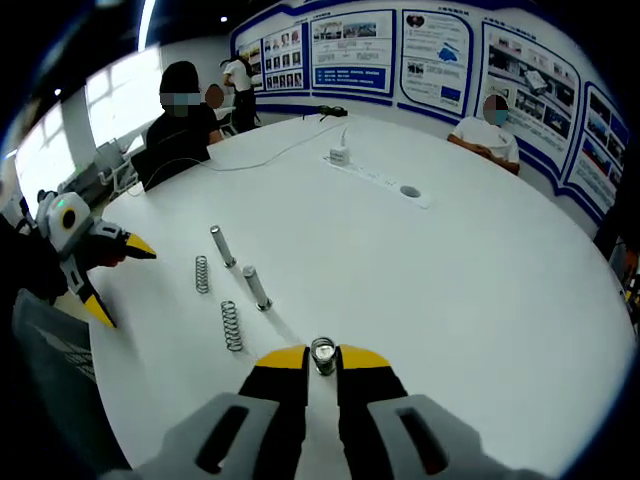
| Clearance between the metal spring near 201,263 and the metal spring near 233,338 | 2.7 cm |
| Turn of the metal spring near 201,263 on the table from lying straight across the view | 69° |
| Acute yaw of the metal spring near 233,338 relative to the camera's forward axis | 20° |
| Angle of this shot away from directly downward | 46° |
